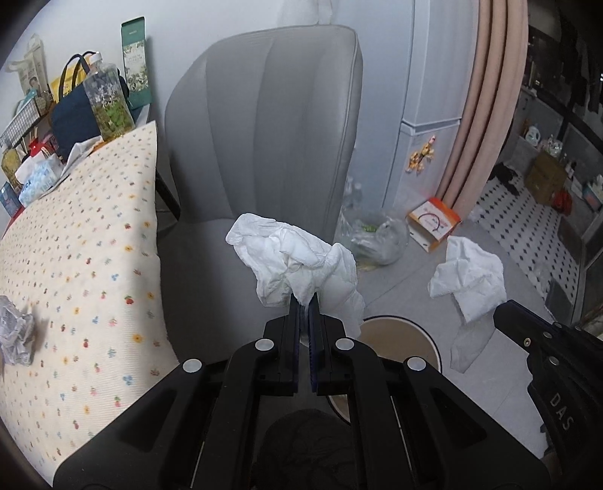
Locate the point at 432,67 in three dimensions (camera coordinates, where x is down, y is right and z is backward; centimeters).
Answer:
(-55.0, 41.6, -48.6)

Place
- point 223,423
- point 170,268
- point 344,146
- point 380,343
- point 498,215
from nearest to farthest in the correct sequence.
point 223,423, point 344,146, point 170,268, point 380,343, point 498,215

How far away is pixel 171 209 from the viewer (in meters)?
0.880

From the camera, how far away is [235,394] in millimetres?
53

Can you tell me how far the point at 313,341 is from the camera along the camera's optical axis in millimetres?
83

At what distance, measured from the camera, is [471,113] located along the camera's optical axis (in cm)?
71.9

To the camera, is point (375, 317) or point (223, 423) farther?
point (375, 317)

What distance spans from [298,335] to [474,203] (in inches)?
50.98

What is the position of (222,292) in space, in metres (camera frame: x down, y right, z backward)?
(0.108, -0.165, -0.461)

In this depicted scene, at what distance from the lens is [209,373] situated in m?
0.068

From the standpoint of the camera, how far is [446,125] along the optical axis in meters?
0.750

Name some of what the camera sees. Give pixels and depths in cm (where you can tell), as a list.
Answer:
- cluttered side table (45, 124)
- crumpled paper wad (15, 332)
- grey chair (264, 124): 39.4 cm
- dotted pillow (83, 264)
- round bin (400, 336): 46.6 cm
- crumpled white tissue (298, 264): 11.6 cm

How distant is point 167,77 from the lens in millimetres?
601

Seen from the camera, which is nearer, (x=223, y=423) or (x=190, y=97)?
(x=223, y=423)

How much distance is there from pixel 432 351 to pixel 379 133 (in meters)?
0.764

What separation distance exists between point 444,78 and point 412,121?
23.3 cm

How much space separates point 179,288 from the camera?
0.464 m

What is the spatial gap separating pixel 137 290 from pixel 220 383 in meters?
0.135
